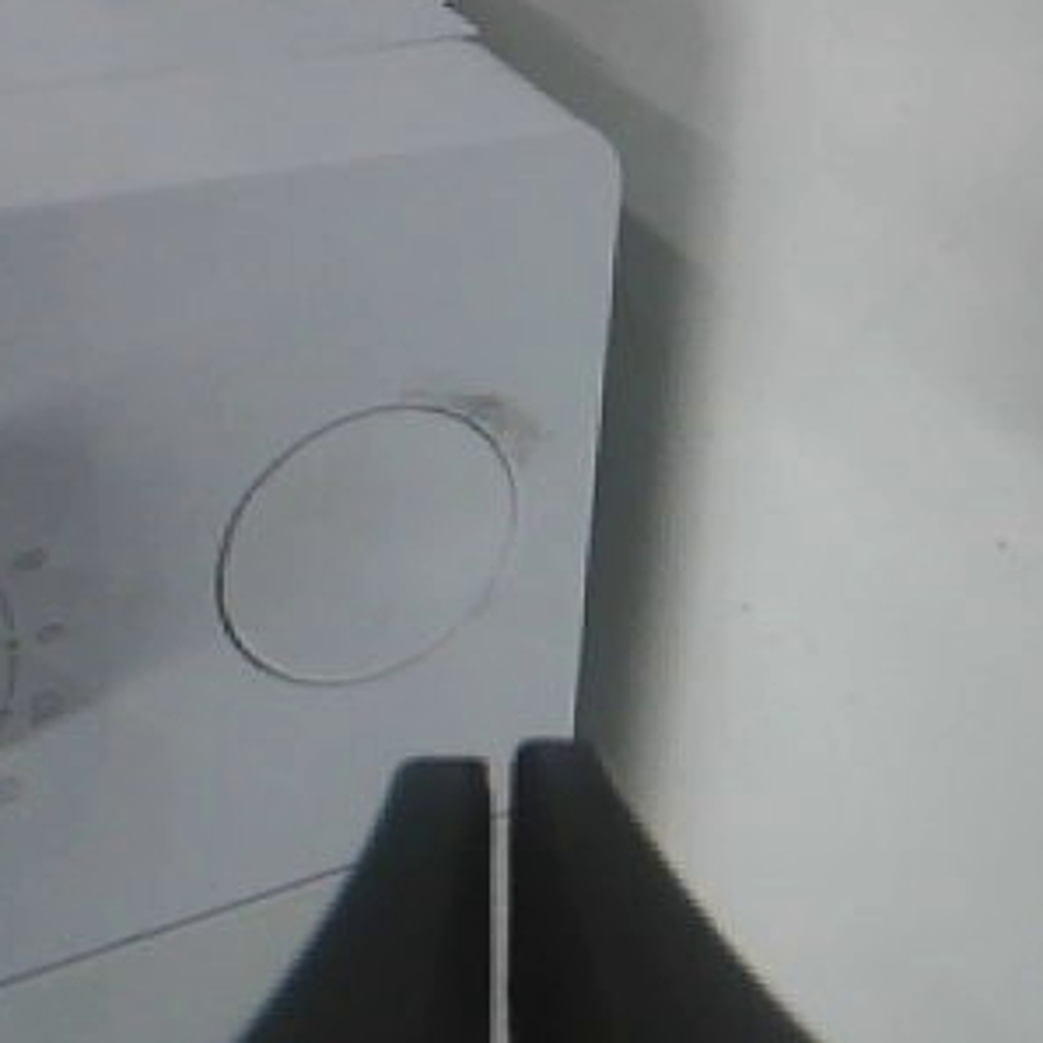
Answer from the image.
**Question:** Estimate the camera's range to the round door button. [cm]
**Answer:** 18.9 cm.

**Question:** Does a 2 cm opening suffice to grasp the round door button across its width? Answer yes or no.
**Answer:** No.

